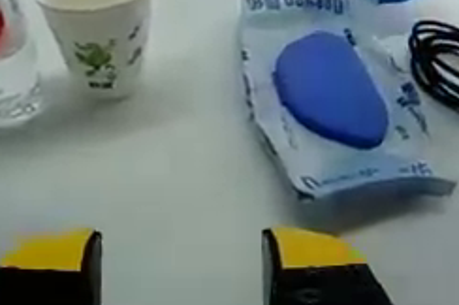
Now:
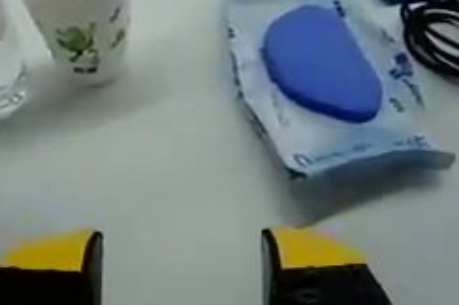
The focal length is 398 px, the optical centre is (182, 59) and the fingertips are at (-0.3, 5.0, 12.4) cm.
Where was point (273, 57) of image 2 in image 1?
[285, 81]
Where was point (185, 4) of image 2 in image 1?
[201, 25]
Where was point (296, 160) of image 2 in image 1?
[304, 182]
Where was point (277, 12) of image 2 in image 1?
[290, 37]
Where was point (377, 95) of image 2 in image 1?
[383, 122]
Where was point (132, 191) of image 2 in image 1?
[143, 203]
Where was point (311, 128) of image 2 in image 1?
[319, 152]
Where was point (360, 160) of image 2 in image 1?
[366, 185]
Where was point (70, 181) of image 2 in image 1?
[82, 191]
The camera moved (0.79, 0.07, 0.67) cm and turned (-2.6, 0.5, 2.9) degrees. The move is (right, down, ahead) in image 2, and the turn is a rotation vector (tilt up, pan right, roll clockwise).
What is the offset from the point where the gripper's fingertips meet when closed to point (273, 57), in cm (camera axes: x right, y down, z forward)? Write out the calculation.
In image 1: (285, 81)
Lens distortion: small
Without the rotation = (285, 81) rotated by (2.6, -0.5, -2.9) degrees = (282, 58)
Disparity in x = 282 − 273 = 9 px, too small to triangulate
Depth by eye ≈ 26.5 cm
Right of the camera = (x − centre x) × depth ÷ focal length = (273 − 182) × 26.5 ÷ 398 = 6.1 cm
Down from the camera = (y − centre y) × depth ÷ focal length = (57 − 59) × 26.5 ÷ 398 = -0.1 cm
Offset = (right, down, depth) − fingertips = (6.1, -0.1, 26.5) − (-0.3, 5.0, 12.4) = (6.4, -5.1, 14.1) cm
Between the fingers? no
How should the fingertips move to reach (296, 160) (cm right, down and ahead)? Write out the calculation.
In image 1: (304, 182)
Lens distortion: too large to triangulate
Depth by eye ≈ 19.5 cm
Right of the camera ≈ 5.9 cm
Down from the camera ≈ 5.2 cm
Offset = (right, down, depth) − fingertips = (5.9, 5.2, 19.5) − (-0.3, 5.0, 12.4) = (6.2, 0.2, 7.1) cm
Between the fingers? no
